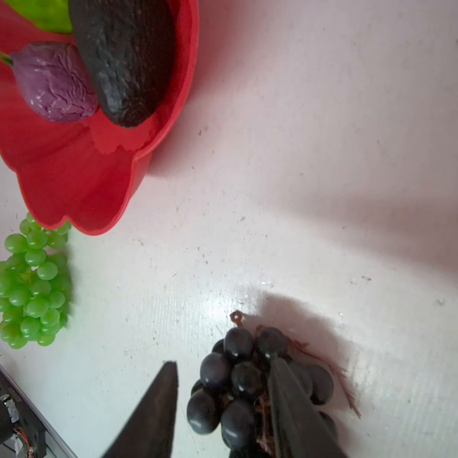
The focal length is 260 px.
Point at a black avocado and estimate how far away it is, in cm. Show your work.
Pixel: (122, 31)
Opposite edges: (85, 63), (173, 63)
Apparent size = 173 - 85 = 88 px
Real size ≈ 5.1 cm
Distance = focal length · real size / apparent size = 260 · 5.1 / 88 = 15.1 cm
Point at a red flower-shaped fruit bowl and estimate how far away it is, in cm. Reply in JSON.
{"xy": [79, 164], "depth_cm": 24.1}
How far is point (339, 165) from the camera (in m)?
0.133
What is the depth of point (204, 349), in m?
0.201
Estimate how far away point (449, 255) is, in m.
0.114
